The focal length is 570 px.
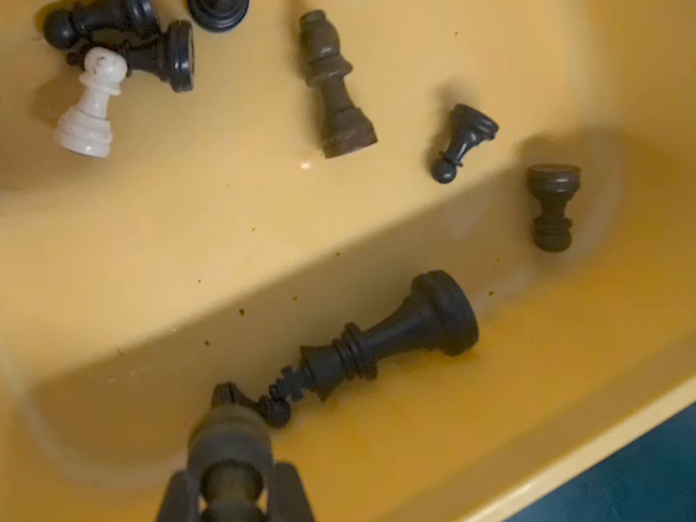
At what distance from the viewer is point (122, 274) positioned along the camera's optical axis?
0.533ft

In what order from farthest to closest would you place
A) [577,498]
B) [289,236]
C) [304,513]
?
1. [577,498]
2. [289,236]
3. [304,513]

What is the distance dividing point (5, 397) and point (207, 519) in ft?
0.327

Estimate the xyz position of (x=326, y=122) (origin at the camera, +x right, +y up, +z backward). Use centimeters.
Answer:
(-0.8, 4.1, -17.6)

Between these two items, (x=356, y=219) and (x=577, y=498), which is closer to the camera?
(x=356, y=219)

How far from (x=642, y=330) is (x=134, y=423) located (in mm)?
146

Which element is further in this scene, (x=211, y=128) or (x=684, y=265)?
(x=684, y=265)

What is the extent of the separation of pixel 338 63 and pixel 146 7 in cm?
6.0

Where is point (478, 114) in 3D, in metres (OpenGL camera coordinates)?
(0.039, 0.044, -0.189)

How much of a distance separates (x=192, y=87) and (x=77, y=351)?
0.268 feet

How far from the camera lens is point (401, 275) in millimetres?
197

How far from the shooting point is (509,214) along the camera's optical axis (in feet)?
0.687

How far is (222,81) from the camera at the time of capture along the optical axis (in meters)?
0.167

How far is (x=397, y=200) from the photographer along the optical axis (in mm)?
194

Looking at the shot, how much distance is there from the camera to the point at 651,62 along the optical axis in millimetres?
192

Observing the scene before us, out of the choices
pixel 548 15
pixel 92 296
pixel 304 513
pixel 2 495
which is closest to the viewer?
pixel 304 513

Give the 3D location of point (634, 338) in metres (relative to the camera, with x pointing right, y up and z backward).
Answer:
(0.073, -0.018, -0.174)

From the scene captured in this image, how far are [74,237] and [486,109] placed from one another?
141mm

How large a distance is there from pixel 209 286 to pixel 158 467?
0.174 feet

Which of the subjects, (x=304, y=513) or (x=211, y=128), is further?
(x=211, y=128)

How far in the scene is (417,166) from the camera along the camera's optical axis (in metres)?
0.195

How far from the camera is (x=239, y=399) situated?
175 millimetres

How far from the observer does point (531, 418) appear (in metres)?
0.159
